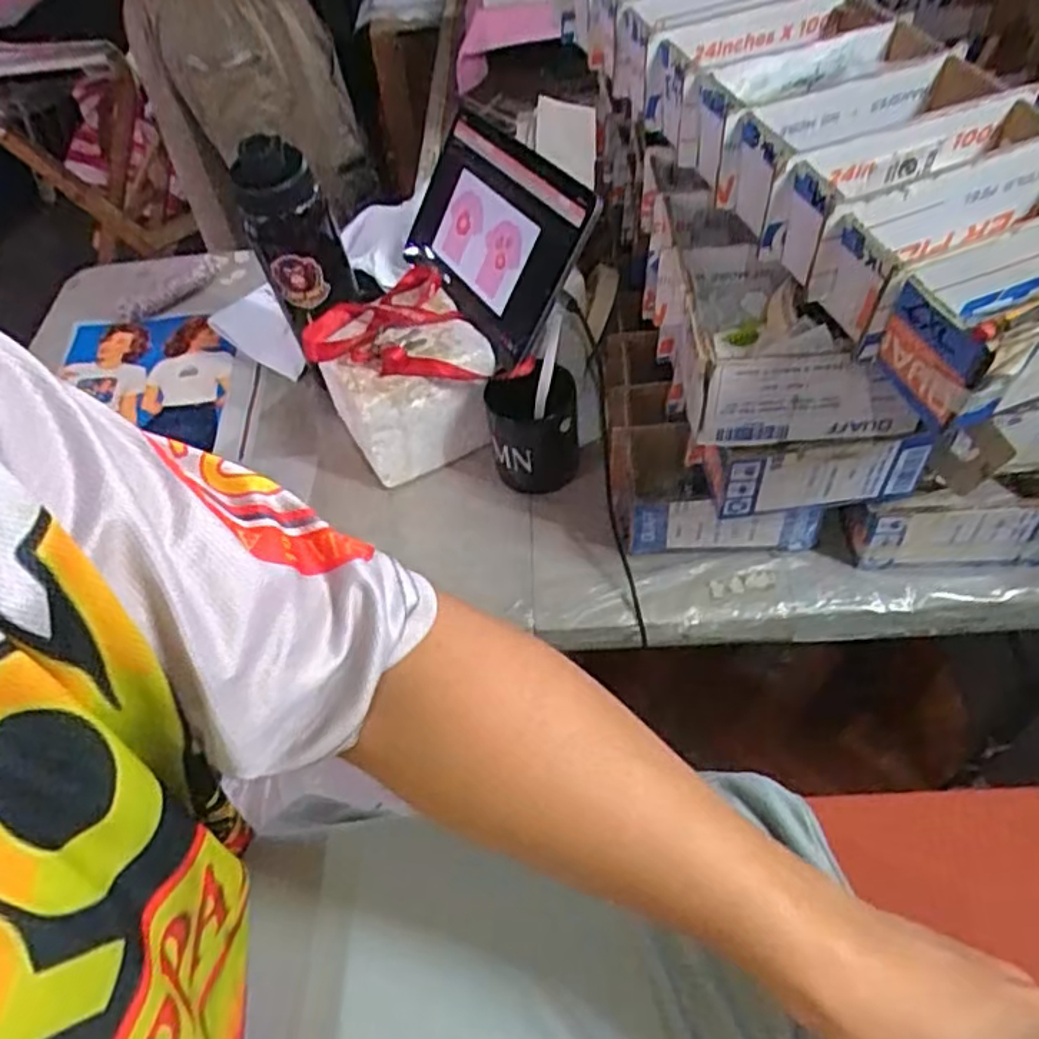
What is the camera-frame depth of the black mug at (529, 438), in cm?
73.4
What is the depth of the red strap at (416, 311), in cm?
74.1
